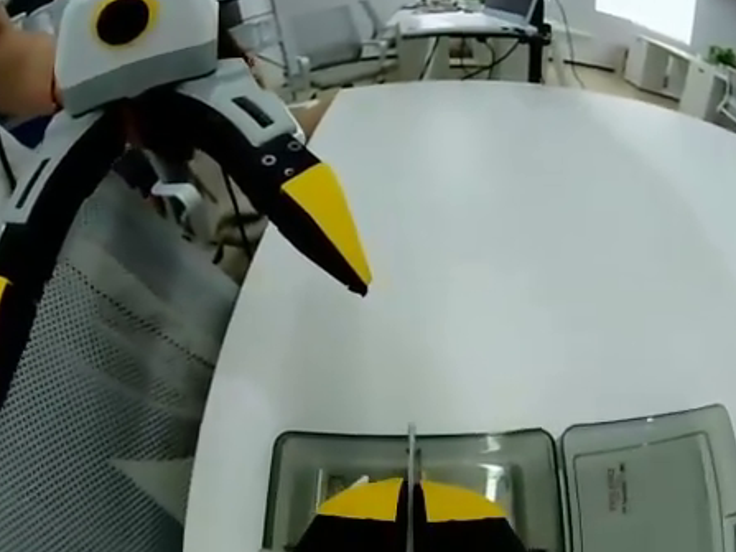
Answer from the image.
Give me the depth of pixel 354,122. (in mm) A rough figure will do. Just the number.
471

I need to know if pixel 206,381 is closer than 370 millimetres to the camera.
Yes.

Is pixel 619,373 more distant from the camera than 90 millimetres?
Yes.

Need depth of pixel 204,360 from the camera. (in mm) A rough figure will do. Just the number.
239

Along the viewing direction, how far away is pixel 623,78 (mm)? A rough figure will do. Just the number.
3186

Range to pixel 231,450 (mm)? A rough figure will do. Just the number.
180

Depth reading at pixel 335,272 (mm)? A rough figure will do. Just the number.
126

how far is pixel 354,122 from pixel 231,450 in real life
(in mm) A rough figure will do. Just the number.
440

